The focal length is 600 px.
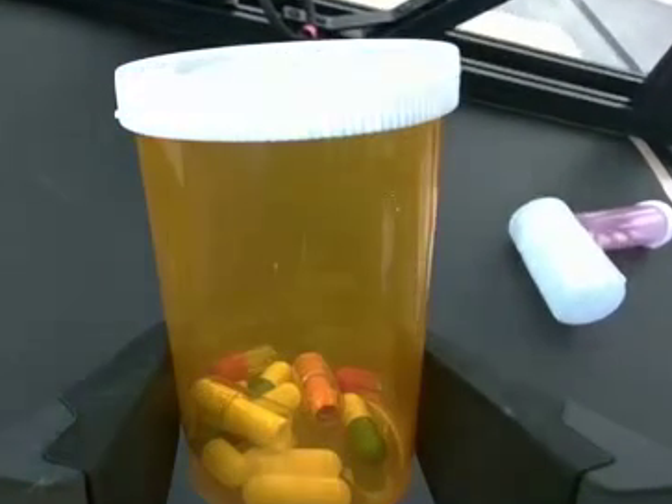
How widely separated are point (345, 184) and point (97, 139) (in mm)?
262

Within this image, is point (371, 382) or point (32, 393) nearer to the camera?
point (371, 382)

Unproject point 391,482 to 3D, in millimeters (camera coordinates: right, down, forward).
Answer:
(8, 34, 90)

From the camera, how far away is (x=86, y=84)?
322 millimetres

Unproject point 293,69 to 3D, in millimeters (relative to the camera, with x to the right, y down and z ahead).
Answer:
(-5, -21, 68)

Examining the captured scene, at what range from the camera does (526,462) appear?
0.233 ft

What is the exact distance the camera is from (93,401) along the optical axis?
0.231ft

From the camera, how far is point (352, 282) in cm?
7.5

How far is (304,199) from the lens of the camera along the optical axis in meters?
0.069

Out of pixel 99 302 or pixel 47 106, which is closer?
pixel 99 302

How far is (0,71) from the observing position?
30.5cm

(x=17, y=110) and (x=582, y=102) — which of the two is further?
(x=582, y=102)

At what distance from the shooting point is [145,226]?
26.5 cm

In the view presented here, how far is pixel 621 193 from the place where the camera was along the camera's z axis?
42.5cm

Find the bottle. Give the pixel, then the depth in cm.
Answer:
(289, 286), 7.4 cm

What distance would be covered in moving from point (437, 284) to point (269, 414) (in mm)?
232

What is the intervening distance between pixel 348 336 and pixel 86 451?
0.035 metres
